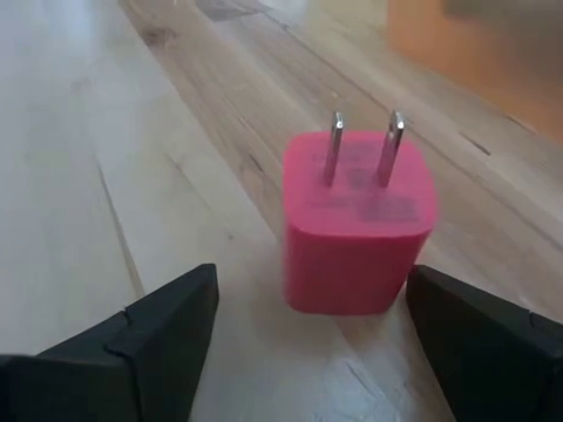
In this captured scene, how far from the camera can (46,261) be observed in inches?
4.68

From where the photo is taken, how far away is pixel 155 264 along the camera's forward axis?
0.391ft

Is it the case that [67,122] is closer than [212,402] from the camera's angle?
No

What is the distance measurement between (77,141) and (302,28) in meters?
0.140

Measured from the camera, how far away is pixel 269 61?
0.653 ft

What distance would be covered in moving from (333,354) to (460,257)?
0.176 feet

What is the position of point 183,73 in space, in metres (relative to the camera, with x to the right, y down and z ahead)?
(-0.049, -0.069, 0.191)

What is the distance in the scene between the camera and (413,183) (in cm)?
8.4

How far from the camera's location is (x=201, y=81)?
186 millimetres

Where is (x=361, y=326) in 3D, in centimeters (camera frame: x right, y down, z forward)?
(2.2, 3.2, 10.7)

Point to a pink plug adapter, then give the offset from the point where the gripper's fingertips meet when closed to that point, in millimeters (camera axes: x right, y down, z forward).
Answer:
(357, 220), offset (6, -17, -30)

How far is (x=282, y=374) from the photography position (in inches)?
3.87

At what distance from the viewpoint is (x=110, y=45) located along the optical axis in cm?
20.8

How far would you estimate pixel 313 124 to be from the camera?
0.165 m

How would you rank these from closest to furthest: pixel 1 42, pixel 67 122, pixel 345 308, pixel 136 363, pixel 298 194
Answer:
pixel 136 363
pixel 298 194
pixel 345 308
pixel 67 122
pixel 1 42

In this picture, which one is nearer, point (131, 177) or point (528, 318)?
point (528, 318)

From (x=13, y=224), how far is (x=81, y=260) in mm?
32
